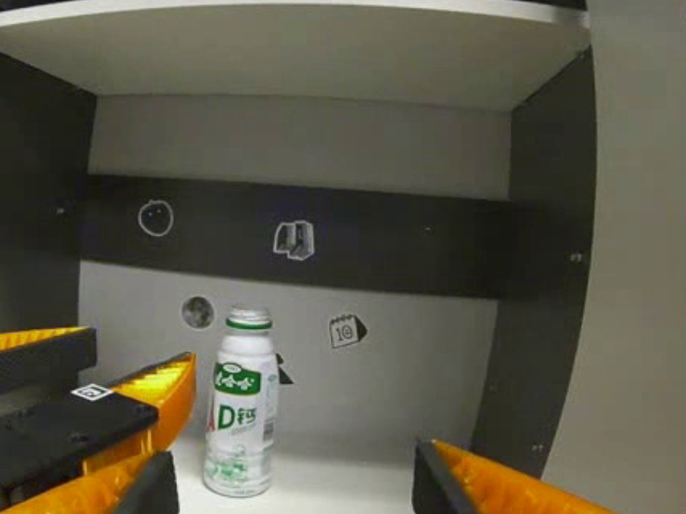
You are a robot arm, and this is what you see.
Q: Order the spot at (x=664, y=98) and the spot at (x=489, y=28) by distance to the camera: which is closest?
1. the spot at (x=489, y=28)
2. the spot at (x=664, y=98)
A: 2. the spot at (x=664, y=98)
Q: Distance of the spot at (x=195, y=254) from the lens?
1. 98.7 centimetres
2. 173.5 centimetres
3. 305.1 centimetres
4. 56.1 centimetres
A: 4. 56.1 centimetres
Q: Using depth, how far is the spot at (x=124, y=24) from the spot at (x=281, y=338)?
1. 192.6 centimetres
2. 39.9 centimetres
3. 18.1 centimetres
4. 87.6 centimetres
A: 2. 39.9 centimetres
